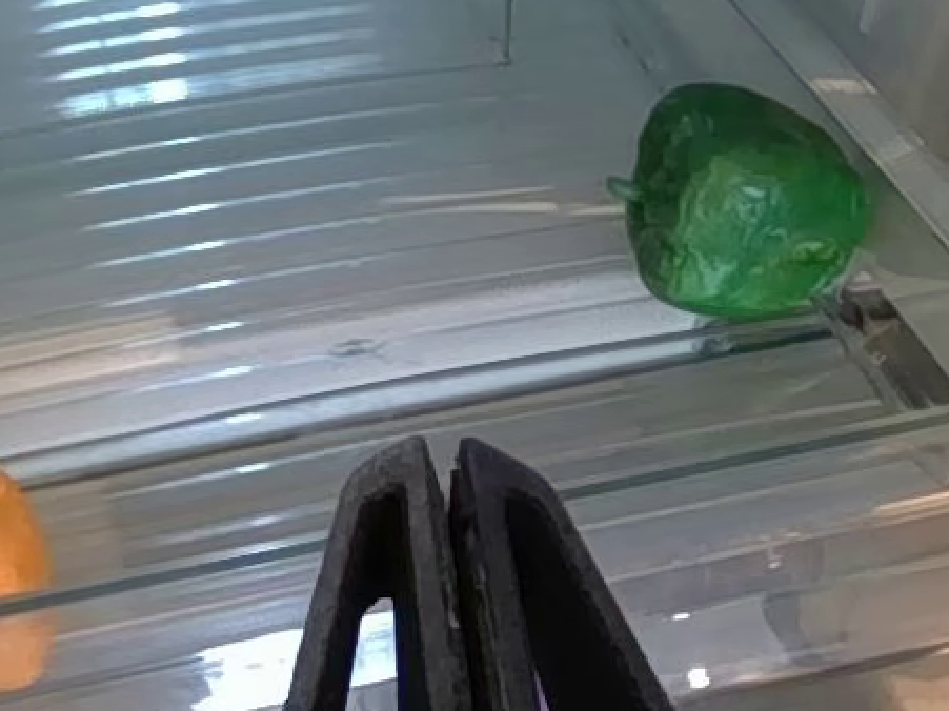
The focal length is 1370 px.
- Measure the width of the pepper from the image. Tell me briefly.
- 3.4 in or so.
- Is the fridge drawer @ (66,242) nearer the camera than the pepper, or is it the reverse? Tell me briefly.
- The pepper.
